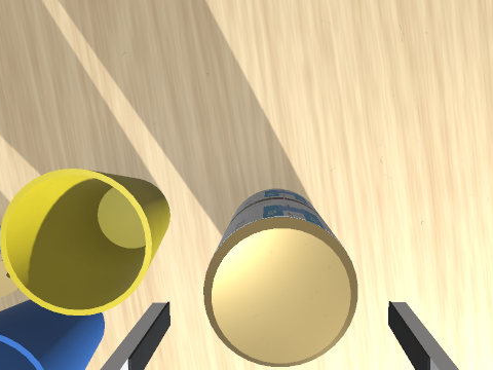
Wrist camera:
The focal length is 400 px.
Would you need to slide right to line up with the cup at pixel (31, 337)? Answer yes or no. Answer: No.
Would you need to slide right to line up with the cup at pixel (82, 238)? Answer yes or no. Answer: No.
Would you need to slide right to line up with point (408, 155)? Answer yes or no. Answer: Yes.
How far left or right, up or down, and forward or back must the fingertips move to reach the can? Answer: 0.0 inches to the right, 0.3 inches up and 0.4 inches forward, gripper frame.
